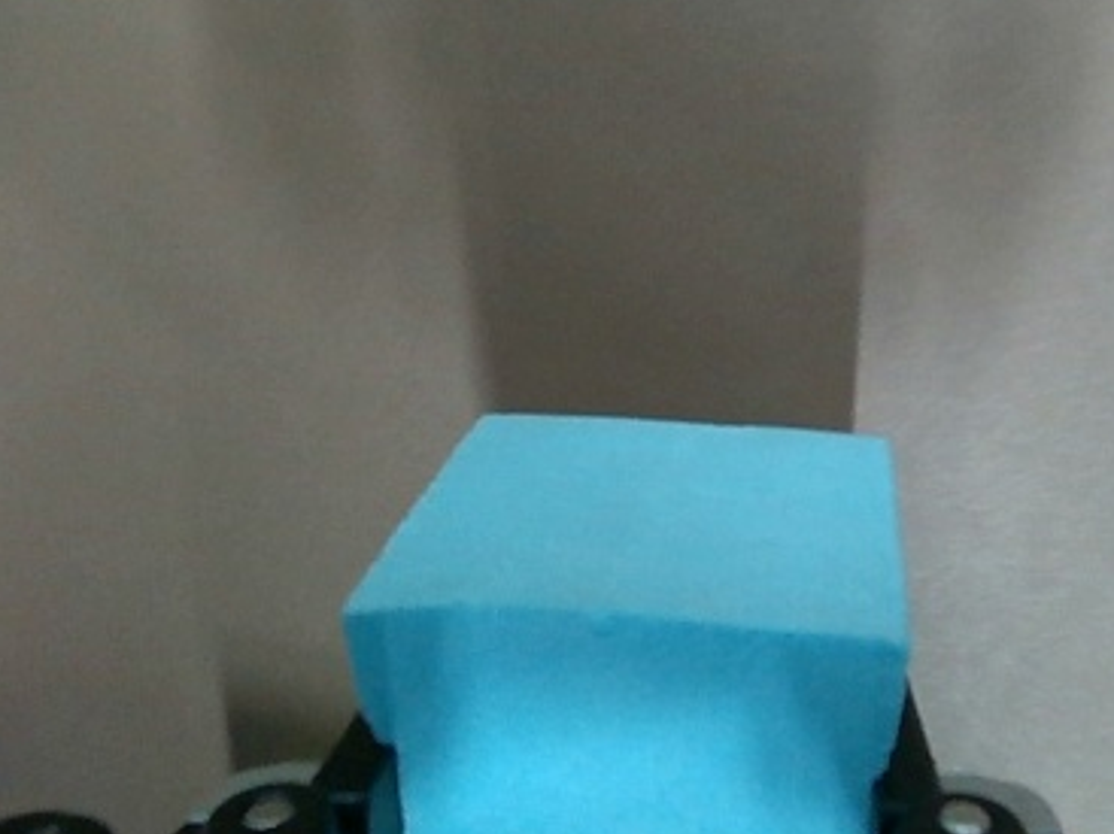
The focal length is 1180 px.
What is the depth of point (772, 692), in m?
0.12
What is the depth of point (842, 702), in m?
0.12
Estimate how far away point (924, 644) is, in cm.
22.0
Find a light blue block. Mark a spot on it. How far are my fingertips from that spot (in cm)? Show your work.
Where the fingertips would meet: at (649, 751), depth ≈ 16.4 cm
Light blue block: at (629, 629), depth ≈ 11.9 cm
Ahead = object depth - fingertip depth = 11.9 - 16.4 = -4.5 cm
Right of the fingertips ≈ 0.1 cm
Down from the fingertips ≈ -3.0 cm
Straight-line distance = √(ahead² + right² + down²) = √((-4.5)² + 0.1² + (-3.0)²) = 5.4 cm
